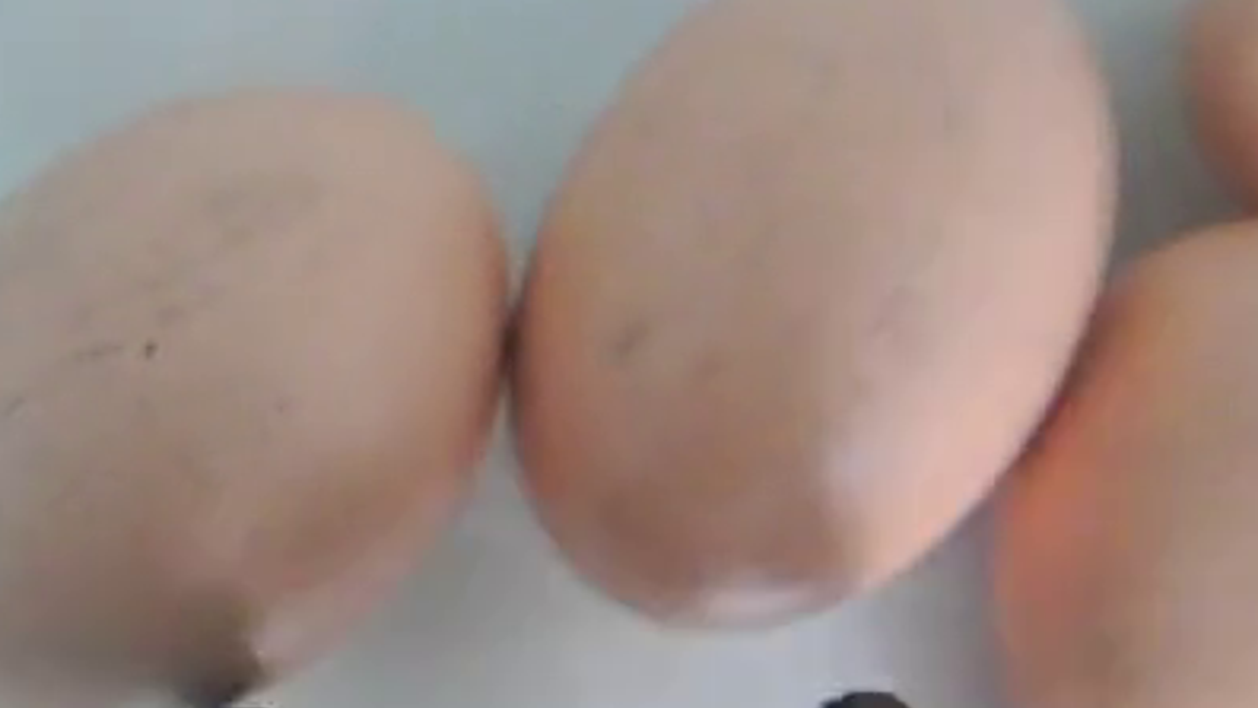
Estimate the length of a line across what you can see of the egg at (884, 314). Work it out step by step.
Real span ≈ 4.1 cm
Edges: (587, 149), (1048, 405)
Span in pixels = √((1048 - 587)² + (405 - 149)²) = 527 px
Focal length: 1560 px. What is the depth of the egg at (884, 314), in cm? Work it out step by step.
Depth = focal length · real span / span in pixels = 1560 · 4.1 / 527 = 12.1 cm
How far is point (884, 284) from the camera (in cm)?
11.3
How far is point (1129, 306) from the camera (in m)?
0.129
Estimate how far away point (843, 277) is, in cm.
11.3
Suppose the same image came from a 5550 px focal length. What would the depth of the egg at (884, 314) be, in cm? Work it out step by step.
Depth = focal length · real span / span in pixels = 5550 · 4.1 / 527 = 43.2 cm
